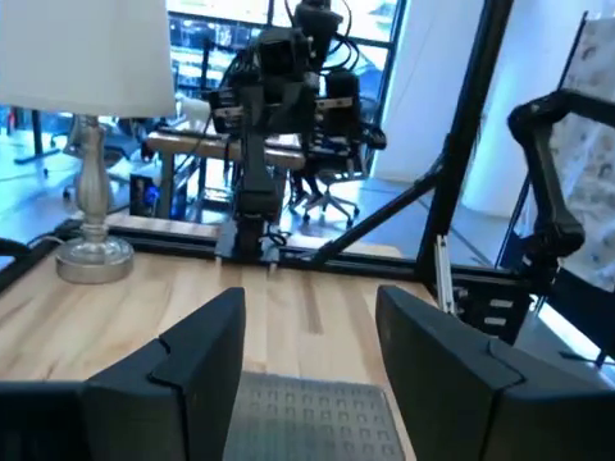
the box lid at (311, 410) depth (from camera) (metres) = 0.39
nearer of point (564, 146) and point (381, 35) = point (564, 146)
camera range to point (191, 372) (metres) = 0.06
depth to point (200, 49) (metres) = 4.12
